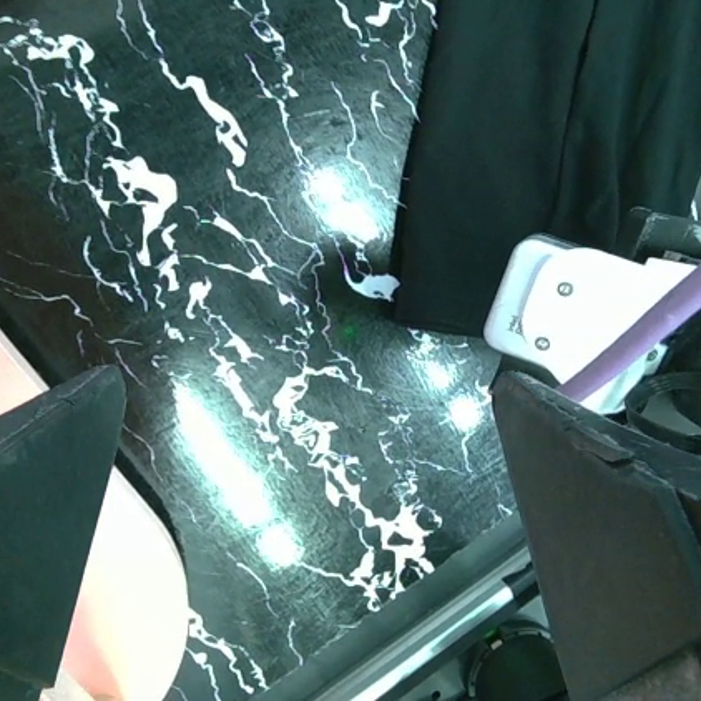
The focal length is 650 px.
Along the tool axis, the black cloth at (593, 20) sits beyond the tool tip by 11.6 inches.
To line up with the black cloth, the gripper must shift right.
